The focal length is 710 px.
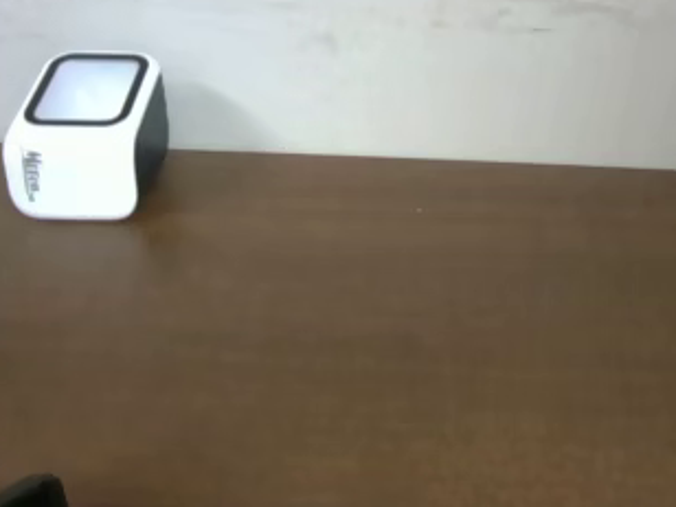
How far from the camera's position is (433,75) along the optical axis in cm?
58.7

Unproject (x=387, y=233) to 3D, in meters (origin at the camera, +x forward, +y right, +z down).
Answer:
(0.505, 0.036, -0.014)

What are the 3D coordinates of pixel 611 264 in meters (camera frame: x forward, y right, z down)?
(0.462, 0.184, 0.007)

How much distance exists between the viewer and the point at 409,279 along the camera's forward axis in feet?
1.484

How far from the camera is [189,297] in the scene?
0.445 metres

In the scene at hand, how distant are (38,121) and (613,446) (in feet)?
1.416

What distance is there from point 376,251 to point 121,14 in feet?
0.979

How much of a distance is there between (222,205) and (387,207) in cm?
12.4

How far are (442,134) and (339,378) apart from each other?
12.05 inches

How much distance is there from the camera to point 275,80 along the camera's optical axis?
608 mm

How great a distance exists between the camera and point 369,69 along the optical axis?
59.2cm

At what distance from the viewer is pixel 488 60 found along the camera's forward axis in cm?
57.3

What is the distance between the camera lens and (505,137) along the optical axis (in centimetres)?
60.6

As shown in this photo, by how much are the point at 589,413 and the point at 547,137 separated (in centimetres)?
32.1

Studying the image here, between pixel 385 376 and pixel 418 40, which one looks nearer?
pixel 385 376

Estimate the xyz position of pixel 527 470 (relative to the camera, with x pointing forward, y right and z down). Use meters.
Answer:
(0.311, 0.085, 0.097)

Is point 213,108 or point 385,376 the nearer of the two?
point 385,376

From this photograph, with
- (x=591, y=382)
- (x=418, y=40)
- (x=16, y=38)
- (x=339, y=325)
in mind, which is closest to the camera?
(x=591, y=382)

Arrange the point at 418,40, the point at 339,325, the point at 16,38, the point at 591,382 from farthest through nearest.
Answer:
the point at 16,38 > the point at 418,40 > the point at 339,325 > the point at 591,382

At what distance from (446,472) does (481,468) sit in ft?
0.053

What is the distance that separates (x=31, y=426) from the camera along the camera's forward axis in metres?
0.352

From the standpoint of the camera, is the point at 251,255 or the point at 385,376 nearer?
the point at 385,376

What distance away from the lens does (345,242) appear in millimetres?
497
